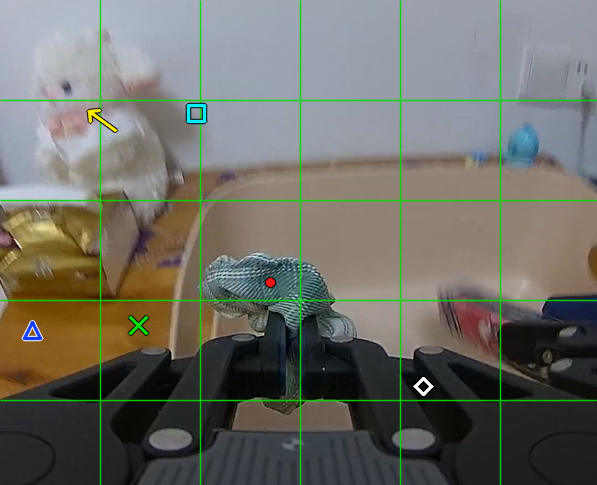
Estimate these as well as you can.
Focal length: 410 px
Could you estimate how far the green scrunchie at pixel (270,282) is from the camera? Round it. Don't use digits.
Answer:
fifteen centimetres
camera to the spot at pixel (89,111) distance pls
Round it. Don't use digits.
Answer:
thirty-eight centimetres
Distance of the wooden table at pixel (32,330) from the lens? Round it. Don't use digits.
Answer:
thirty-three centimetres
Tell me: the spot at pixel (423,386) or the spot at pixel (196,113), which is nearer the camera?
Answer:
the spot at pixel (423,386)
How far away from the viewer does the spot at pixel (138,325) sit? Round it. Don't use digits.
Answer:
thirty-four centimetres
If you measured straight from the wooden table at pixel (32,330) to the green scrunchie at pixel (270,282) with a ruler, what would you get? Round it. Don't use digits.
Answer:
thirty-one centimetres
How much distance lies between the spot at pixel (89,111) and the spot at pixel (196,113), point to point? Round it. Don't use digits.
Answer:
sixteen centimetres
